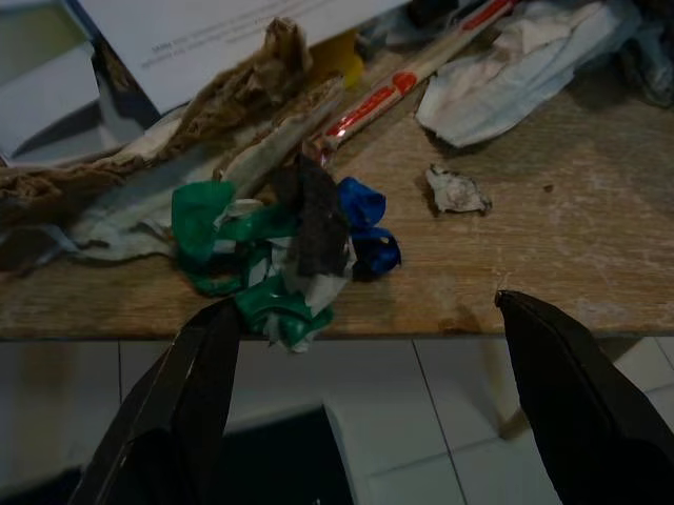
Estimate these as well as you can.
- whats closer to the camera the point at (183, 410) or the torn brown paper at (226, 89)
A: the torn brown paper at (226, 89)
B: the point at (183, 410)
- B
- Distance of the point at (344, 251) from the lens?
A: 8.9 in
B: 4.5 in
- B
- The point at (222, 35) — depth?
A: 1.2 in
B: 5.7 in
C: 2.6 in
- B
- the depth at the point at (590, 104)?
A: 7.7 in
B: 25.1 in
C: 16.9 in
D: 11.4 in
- A
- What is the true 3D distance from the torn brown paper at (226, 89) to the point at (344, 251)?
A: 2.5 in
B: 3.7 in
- A
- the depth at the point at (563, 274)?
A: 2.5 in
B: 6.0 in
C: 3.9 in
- B
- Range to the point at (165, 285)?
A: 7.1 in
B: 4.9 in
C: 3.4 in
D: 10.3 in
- B
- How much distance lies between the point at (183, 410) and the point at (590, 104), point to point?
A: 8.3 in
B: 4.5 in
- A
